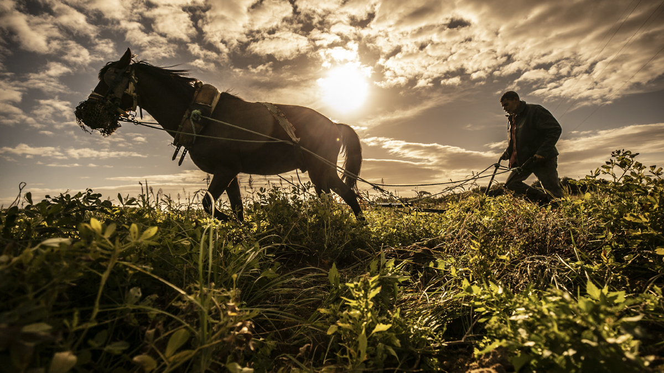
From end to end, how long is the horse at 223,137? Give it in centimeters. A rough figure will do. 259 cm
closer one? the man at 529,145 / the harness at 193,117 The harness
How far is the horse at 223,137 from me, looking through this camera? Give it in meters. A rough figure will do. 2.82 m
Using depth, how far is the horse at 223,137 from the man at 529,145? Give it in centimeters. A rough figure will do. 322 cm
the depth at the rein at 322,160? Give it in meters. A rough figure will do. 2.96 m
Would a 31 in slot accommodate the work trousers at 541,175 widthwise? Yep
